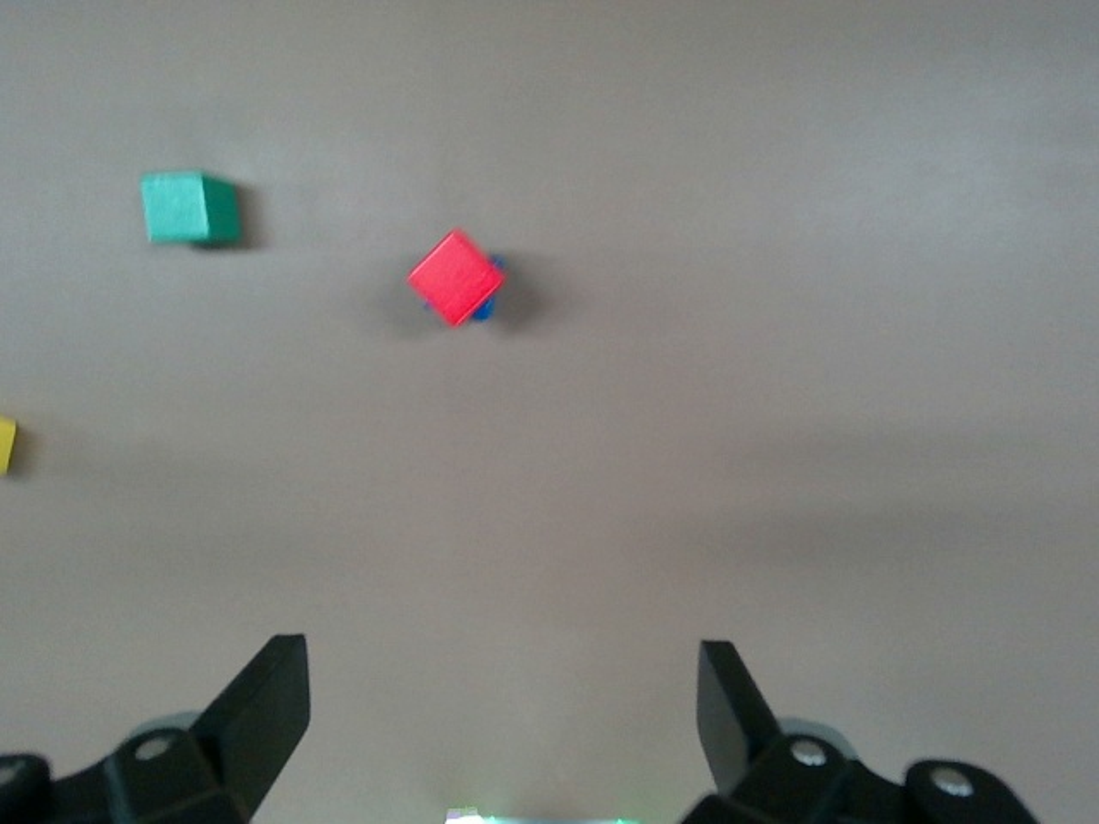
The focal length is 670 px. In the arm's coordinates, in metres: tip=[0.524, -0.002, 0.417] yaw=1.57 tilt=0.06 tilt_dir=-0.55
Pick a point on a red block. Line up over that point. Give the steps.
Red block: pixel (455, 278)
Spot straight below the gripper: (551, 403)
Offset right in the picture ≈ -0.063 m
Offset up in the picture ≈ 0.103 m
Picture right, in the arm's axes = (cos(yaw), sin(yaw)) = (cos(1.57), sin(1.57)) = (0.001, 1.000)
Picture up, in the arm's axes = (-sin(yaw), cos(yaw)) = (-1.000, 0.001)
Move = offset right · picture right + offset up · picture up = -0.063 · (0.001, 1.000) + 0.103 · (-1.000, 0.001) = (-0.103, -0.063) m
Goal = tip + move = (0.524, -0.002) + (-0.103, -0.063) = (0.421, -0.065) m
Distance to move = √((-0.103)² + (-0.063)²) = 0.121 m
Lined up to begin with (within 0.02 m)? 0.121 ≥ 0.02, so no
